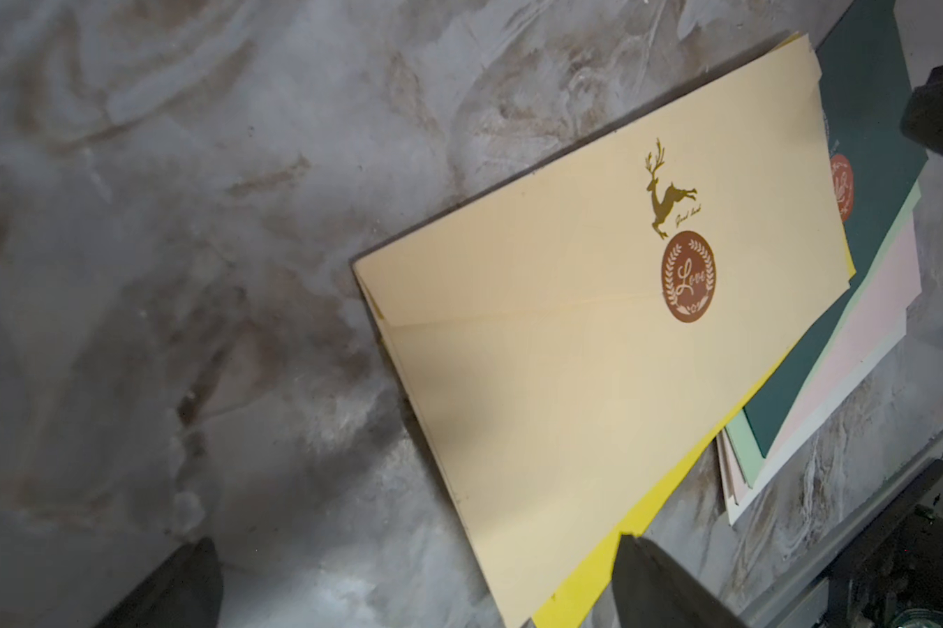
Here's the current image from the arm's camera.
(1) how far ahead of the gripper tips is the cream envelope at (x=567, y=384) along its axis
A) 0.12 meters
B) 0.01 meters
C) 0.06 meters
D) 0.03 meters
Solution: C) 0.06 meters
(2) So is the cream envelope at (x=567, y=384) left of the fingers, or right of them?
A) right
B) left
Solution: A) right
